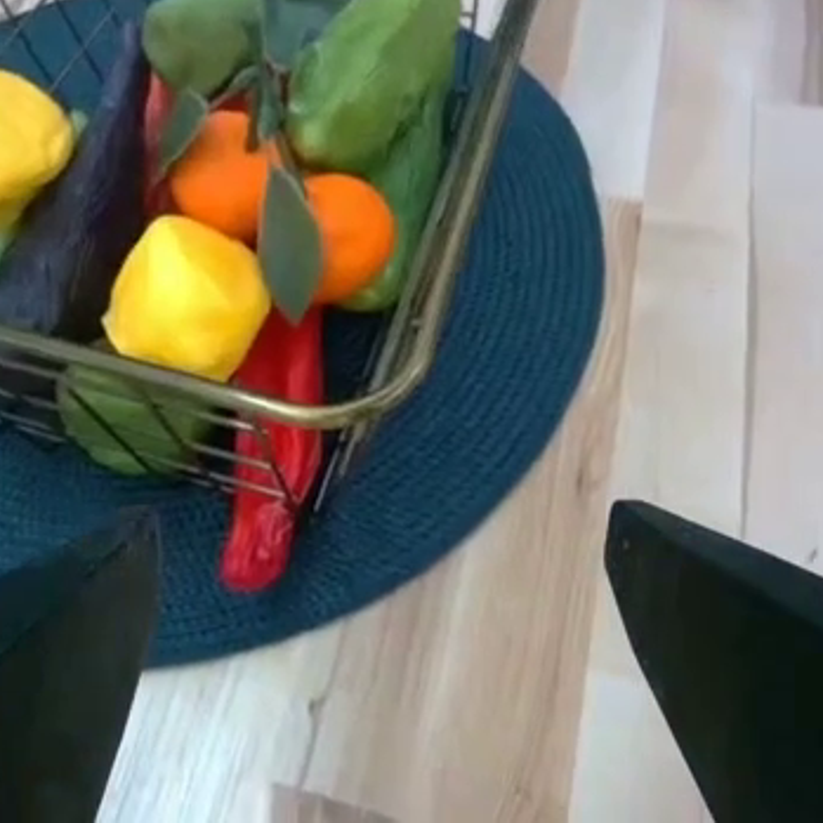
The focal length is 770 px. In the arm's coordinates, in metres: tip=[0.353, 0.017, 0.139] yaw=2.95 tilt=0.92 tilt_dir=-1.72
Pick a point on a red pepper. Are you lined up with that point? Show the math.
Red pepper: at (270, 482)
Where the gripper would land if lowered straight down: (371, 731)
Gap right in the image: about -0.029 m
Gap up in the image: about 0.067 m
Image right, in the arm's axes = (cos(yaw), sin(yaw)) = (cos(2.95), sin(2.95)) = (-0.982, 0.190)
Image up, in the arm's axes = (-sin(yaw), cos(yaw)) = (-0.190, -0.982)
Move = gap right * image right + gap up * image up = -0.029 * (-0.982, 0.190) + 0.067 * (-0.190, -0.982) = (0.016, -0.071) m
Target = tip + move = (0.353, 0.017) + (0.016, -0.071) = (0.369, -0.054) m
Distance to move = sqrt(0.016^2 + (-0.071)^2) = 0.073 m
Lined up (within 0.02 m)? 0.073 >= 0.02, so no
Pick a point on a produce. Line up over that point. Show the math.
Produce: at (187, 293)
Where the gripper would land if lowered straight down: (371, 731)
Gap right in the image: about -0.051 m
Gap up in the image: about 0.107 m
Image right, in the arm's axes = (cos(yaw), sin(yaw)) = (cos(2.95), sin(2.95)) = (-0.982, 0.190)
Image up, in the arm's axes = (-sin(yaw), cos(yaw)) = (-0.190, -0.982)
Move = gap right * image right + gap up * image up = -0.051 * (-0.982, 0.190) + 0.107 * (-0.190, -0.982) = (0.030, -0.115) m
Target = tip + move = (0.353, 0.017) + (0.030, -0.115) = (0.383, -0.098) m
Distance to move = sqrt(0.030^2 + (-0.115)^2) = 0.119 m
Lined up before the move (within 0.02 m)? 0.119 >= 0.02, so no
